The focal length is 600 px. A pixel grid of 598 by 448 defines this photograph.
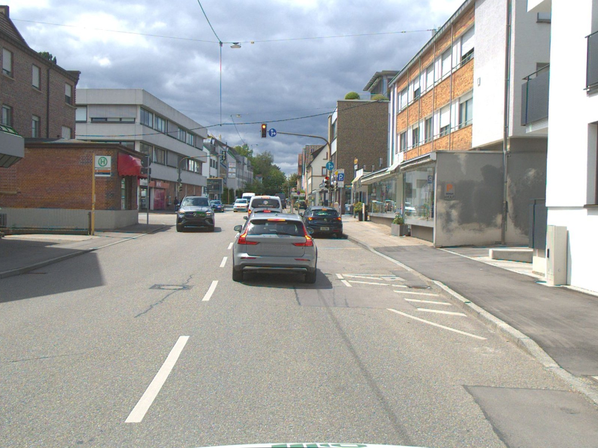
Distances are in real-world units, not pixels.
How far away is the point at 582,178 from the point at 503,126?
432 inches

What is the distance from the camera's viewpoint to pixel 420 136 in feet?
120

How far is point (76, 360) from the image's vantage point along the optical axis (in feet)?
20.0

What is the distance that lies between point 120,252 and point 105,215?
11.5m

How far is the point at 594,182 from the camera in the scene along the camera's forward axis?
12.1 meters

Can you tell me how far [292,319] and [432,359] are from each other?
258cm

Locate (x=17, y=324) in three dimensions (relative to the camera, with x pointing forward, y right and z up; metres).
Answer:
(8.03, -3.78, -1.29)

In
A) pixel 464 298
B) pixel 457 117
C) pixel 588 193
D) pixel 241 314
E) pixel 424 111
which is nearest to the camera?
pixel 241 314

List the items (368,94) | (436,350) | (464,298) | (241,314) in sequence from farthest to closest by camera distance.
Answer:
(368,94), (464,298), (241,314), (436,350)

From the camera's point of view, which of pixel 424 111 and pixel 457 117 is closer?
pixel 457 117

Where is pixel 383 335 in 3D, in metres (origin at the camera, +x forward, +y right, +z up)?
(7.72, 1.08, -1.36)

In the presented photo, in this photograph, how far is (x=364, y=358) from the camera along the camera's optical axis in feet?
21.0

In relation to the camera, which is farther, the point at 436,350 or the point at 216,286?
the point at 216,286

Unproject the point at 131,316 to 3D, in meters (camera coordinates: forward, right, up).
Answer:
(8.67, -2.42, -1.28)

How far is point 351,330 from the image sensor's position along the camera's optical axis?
7.97 meters

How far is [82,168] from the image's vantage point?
1210 inches

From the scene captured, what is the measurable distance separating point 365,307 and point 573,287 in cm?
494

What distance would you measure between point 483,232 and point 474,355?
53.6 feet

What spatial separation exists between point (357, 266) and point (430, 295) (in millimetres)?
5312

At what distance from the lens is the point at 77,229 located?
101ft

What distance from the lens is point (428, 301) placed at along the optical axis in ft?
36.6

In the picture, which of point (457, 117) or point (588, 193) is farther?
point (457, 117)

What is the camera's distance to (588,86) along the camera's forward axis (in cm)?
1214
